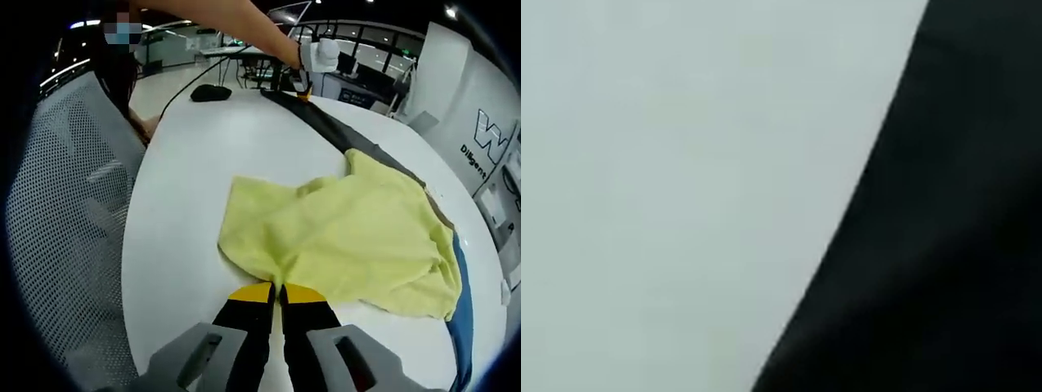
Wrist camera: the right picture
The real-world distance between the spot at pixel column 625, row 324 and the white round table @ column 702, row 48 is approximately one hundred twenty-three millimetres.
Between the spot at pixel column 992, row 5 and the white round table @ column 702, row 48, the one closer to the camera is the spot at pixel column 992, row 5.
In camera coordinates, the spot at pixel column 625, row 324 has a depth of one hundred fifty-nine millimetres.
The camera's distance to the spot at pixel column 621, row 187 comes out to one hundred eighty millimetres.
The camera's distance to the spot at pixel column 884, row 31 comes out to one hundred forty-eight millimetres.
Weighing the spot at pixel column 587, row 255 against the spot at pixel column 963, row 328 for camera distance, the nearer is the spot at pixel column 963, row 328.
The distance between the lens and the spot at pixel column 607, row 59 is two hundred fifteen millimetres.
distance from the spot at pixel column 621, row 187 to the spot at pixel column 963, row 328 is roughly one hundred forty-seven millimetres
